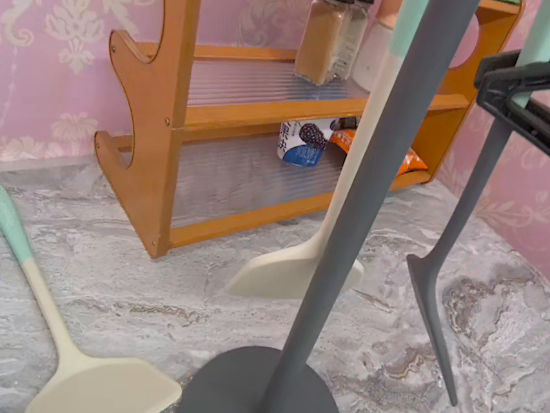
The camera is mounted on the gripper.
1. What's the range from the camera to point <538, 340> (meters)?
roughly 0.520 m
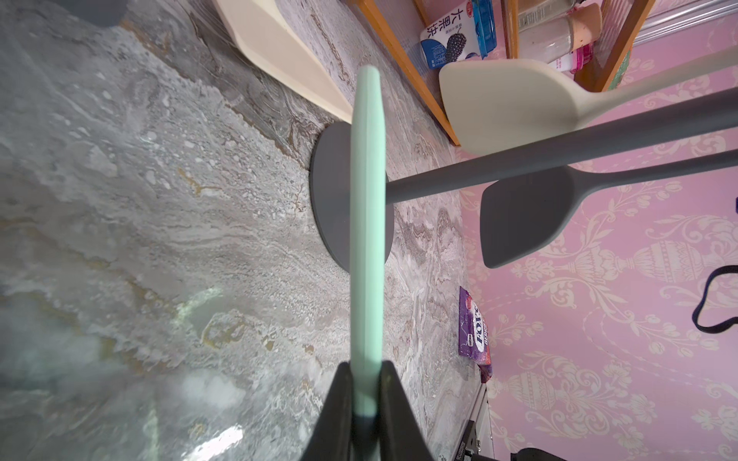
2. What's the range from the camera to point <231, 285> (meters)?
roughly 0.136 m
